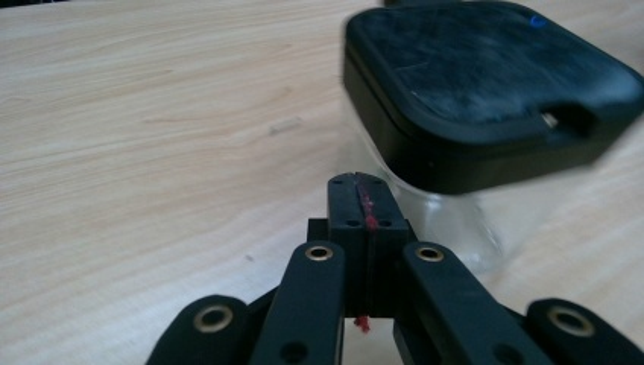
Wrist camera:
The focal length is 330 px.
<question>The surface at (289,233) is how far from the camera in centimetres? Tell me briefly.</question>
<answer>Somewhere near 15.7 centimeters.</answer>
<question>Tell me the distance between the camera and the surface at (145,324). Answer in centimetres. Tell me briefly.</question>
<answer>Roughly 12.8 centimeters.</answer>
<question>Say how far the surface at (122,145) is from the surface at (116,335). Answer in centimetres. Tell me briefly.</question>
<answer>11.3 centimeters or so.</answer>
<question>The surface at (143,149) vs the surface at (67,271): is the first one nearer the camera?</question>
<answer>no</answer>
